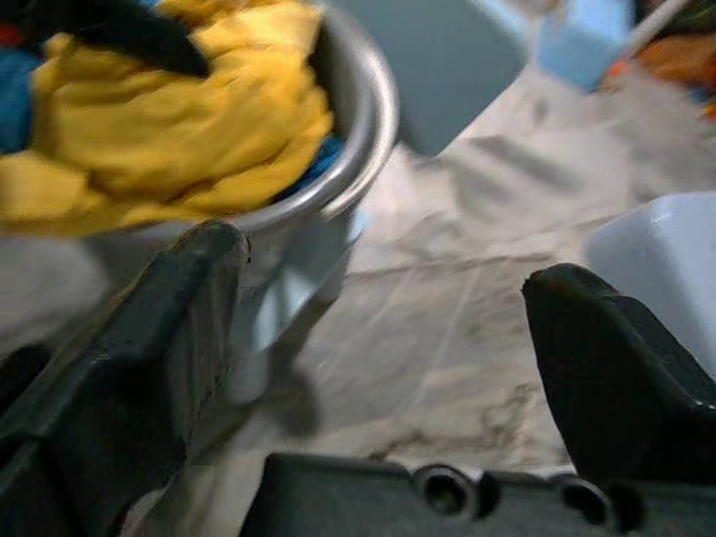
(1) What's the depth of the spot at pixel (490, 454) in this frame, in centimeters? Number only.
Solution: 87.1
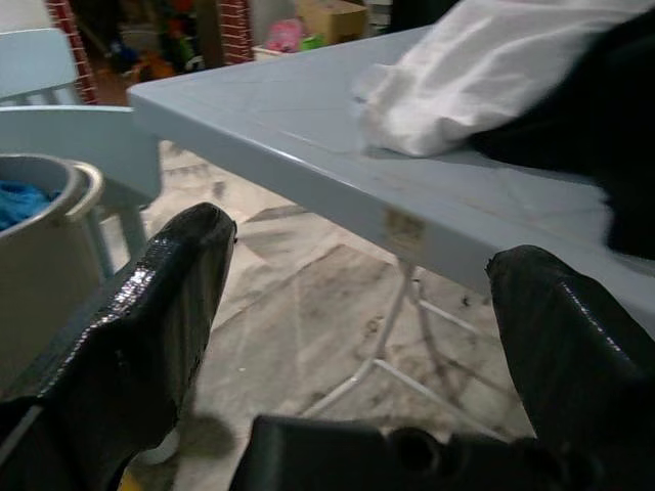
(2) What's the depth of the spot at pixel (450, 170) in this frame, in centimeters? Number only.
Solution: 31.3
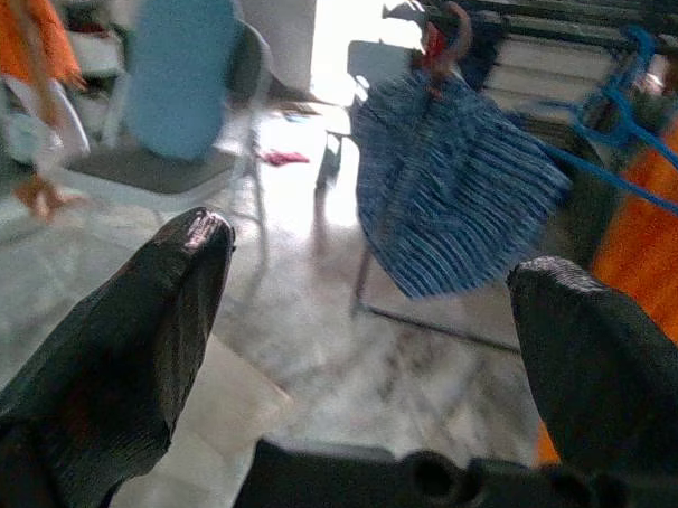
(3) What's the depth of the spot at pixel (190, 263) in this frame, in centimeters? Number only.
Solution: 7.4
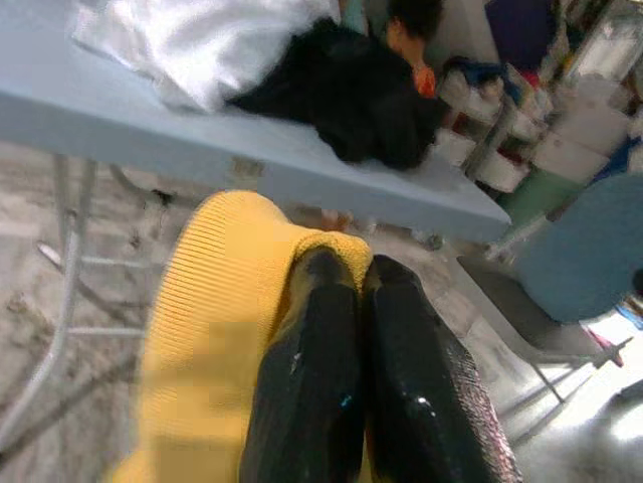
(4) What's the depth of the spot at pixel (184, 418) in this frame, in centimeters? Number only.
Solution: 9.4
